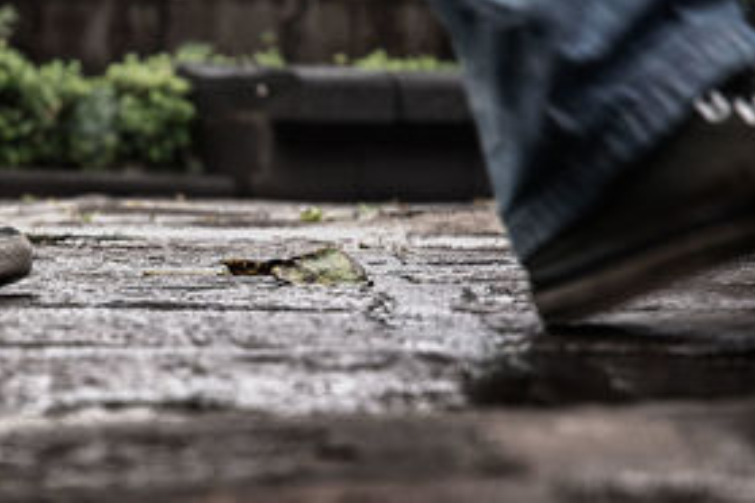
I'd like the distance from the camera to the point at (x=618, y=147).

43.0 inches

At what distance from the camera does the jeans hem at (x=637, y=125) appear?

42.8 inches

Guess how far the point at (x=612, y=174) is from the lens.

43.1 inches

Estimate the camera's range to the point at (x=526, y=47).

43.2 inches

